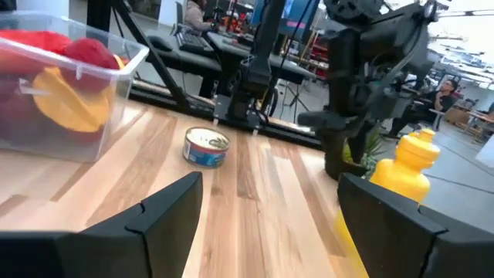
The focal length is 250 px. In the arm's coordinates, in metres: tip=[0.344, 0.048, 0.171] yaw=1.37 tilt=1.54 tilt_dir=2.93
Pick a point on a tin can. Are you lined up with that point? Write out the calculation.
Tin can: pixel (206, 144)
Going straight down, the gripper lands: below the image
Gap right in the image ≈ -0.048 m
Gap up in the image ≈ 0.321 m
Image right, in the arm's axes = (cos(yaw), sin(yaw)) = (cos(1.37), sin(1.37)) = (0.199, 0.980)
Image up, in the arm's axes = (-sin(yaw), cos(yaw)) = (-0.980, 0.199)
Move = gap right * image right + gap up * image up = -0.048 * (0.199, 0.980) + 0.321 * (-0.980, 0.199) = (-0.324, 0.017) m
New position = tip + move = (0.344, 0.048) + (-0.324, 0.017) = (0.020, 0.065) m
Distance to move = sqrt((-0.324)^2 + 0.017^2) = 0.324 m
Lined up (within 0.02 m)? 0.324 >= 0.02, so no
